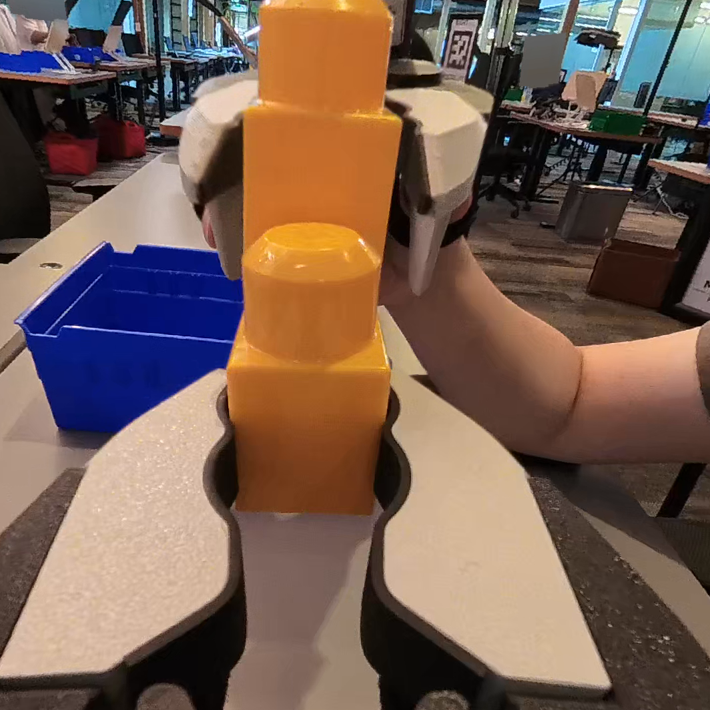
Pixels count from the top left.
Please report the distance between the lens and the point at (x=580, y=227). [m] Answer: 4.255
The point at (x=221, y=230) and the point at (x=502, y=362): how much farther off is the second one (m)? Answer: 0.210
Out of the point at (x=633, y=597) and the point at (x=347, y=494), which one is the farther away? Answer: point at (x=347, y=494)
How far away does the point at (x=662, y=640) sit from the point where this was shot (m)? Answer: 0.068
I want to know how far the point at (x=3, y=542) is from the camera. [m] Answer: 0.072
